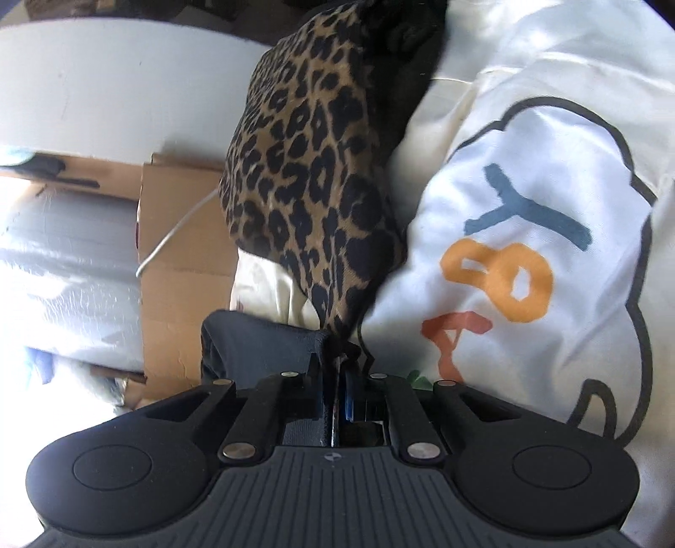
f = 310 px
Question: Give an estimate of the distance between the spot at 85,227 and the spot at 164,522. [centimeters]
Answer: 90.3 centimeters

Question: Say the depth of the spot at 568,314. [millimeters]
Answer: 80 millimeters

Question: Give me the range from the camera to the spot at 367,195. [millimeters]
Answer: 147 millimeters

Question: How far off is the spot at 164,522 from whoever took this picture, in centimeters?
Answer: 3.4 centimeters

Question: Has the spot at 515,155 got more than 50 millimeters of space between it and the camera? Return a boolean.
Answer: true

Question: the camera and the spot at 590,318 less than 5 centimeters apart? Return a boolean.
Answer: false

